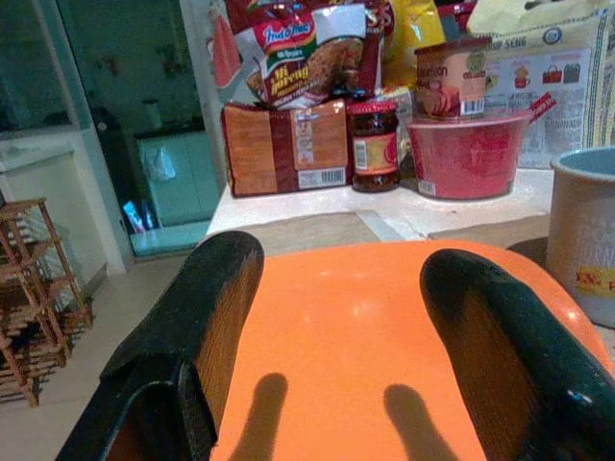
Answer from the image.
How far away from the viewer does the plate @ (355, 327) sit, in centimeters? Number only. 22.3
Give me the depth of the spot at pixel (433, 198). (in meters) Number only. 0.442
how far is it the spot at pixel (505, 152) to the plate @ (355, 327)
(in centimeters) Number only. 27.4
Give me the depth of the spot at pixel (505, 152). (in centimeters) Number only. 38.9
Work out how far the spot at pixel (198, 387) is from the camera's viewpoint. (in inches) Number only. 2.5
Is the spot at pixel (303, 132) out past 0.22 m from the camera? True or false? true
